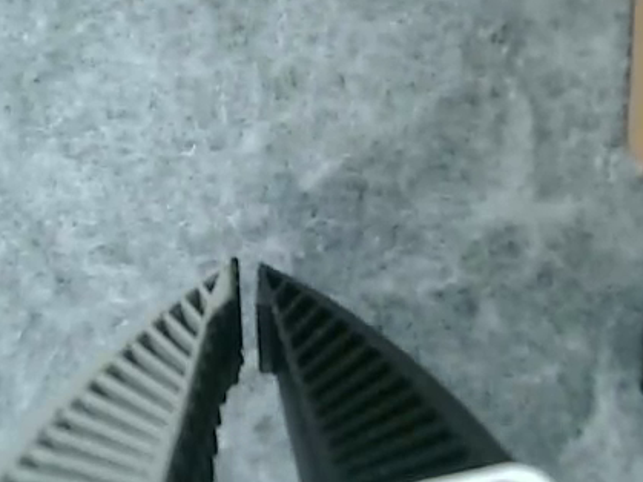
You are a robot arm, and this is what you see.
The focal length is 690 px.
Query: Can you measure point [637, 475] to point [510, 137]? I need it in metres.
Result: 0.076 metres
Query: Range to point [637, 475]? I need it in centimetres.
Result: 15.0 centimetres
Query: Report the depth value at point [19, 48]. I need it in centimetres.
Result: 14.0 centimetres
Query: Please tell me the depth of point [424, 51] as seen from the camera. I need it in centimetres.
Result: 14.7 centimetres
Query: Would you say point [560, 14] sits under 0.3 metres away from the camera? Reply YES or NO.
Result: YES
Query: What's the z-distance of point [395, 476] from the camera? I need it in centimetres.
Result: 8.6 centimetres
